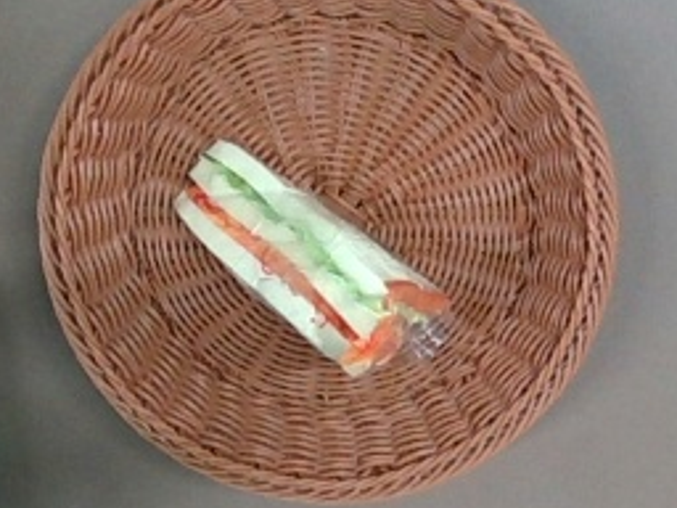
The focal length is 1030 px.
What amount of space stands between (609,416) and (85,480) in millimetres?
318

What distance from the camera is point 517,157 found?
55.5 centimetres

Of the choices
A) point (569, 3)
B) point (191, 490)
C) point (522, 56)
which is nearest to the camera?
point (522, 56)

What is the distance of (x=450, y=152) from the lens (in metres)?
0.55

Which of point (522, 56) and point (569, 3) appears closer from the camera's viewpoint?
point (522, 56)

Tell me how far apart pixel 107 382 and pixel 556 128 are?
0.27 metres

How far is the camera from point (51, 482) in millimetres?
623

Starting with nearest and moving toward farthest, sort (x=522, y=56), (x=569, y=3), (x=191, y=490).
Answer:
(x=522, y=56) → (x=569, y=3) → (x=191, y=490)

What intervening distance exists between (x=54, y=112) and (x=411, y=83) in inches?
7.68

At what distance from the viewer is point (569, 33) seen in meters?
0.55

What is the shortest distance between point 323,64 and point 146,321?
171 millimetres

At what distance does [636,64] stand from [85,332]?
1.071ft

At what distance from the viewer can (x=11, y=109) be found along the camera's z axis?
57.5 cm

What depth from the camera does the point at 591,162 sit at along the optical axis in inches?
20.09

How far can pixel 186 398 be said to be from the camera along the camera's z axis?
1.876ft

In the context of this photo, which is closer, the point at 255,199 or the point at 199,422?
the point at 255,199

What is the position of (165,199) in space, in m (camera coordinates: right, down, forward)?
(-0.093, -0.029, 0.569)

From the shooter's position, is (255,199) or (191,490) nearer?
(255,199)

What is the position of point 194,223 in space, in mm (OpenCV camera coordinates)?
(-74, -15, 538)

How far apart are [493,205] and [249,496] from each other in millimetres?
231

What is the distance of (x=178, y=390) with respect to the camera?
572 millimetres

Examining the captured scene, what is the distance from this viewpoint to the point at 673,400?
596 mm

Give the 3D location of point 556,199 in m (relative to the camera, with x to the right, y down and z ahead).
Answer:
(0.116, -0.028, 0.540)
